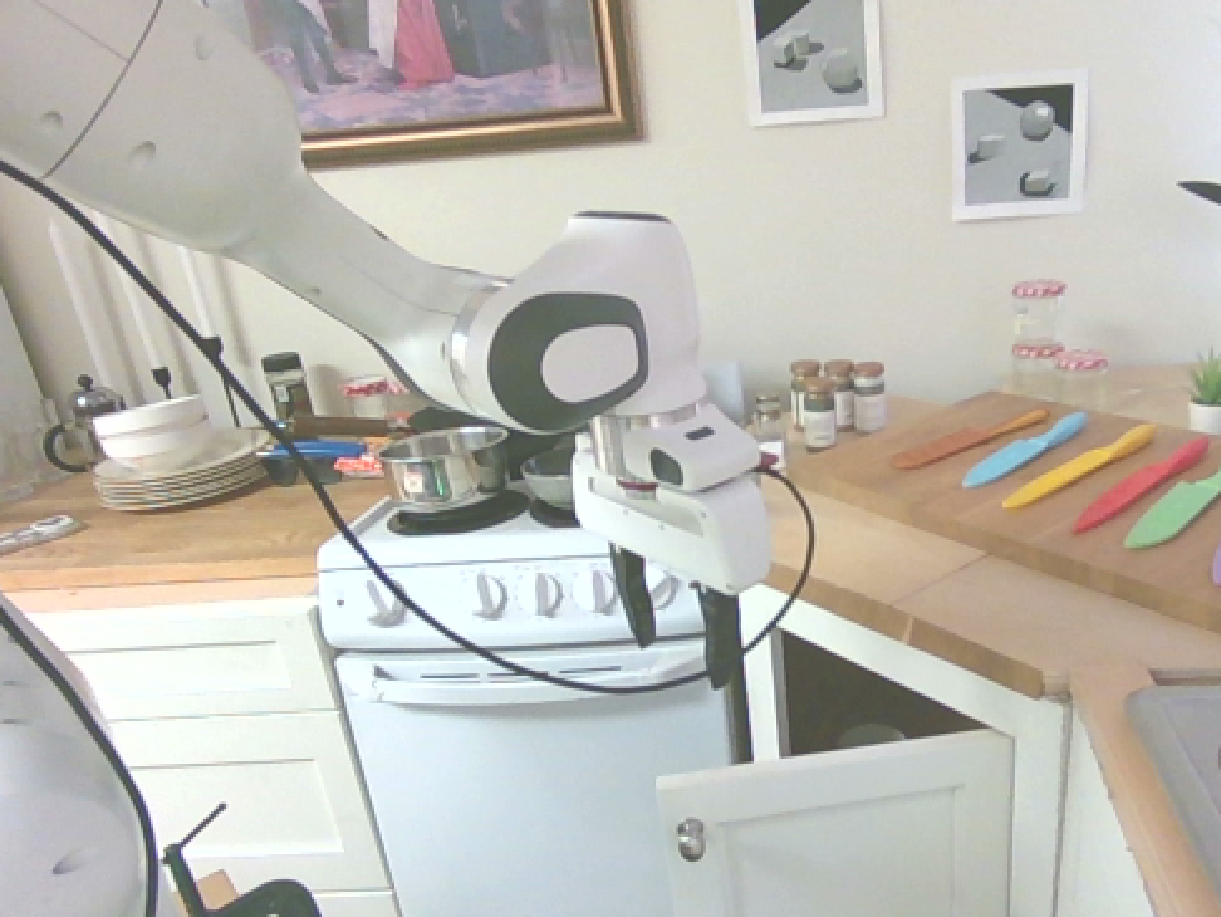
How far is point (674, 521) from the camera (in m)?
0.71
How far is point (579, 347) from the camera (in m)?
0.60
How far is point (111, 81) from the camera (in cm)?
40.6
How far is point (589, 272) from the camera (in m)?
0.61
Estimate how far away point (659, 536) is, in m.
0.73
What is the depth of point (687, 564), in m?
0.72
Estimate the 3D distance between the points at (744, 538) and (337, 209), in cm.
32.6
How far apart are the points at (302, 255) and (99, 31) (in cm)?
18.4
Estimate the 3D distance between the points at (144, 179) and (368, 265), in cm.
19.0
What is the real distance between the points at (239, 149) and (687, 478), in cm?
31.4
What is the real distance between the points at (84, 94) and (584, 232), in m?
0.28
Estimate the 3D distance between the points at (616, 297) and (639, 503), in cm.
17.7
